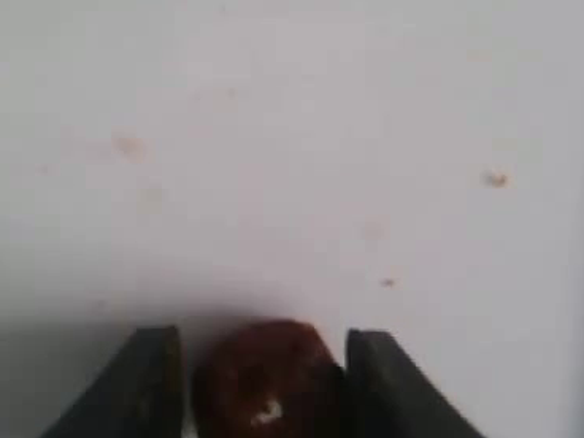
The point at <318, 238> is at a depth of 12.7cm.
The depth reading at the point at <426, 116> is 12.5cm.
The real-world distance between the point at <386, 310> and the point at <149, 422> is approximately 5.4cm.
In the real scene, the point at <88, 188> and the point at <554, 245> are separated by 8.0cm, point to point.
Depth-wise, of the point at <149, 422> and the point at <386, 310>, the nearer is the point at <149, 422>.
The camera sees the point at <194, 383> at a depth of 12.5cm.
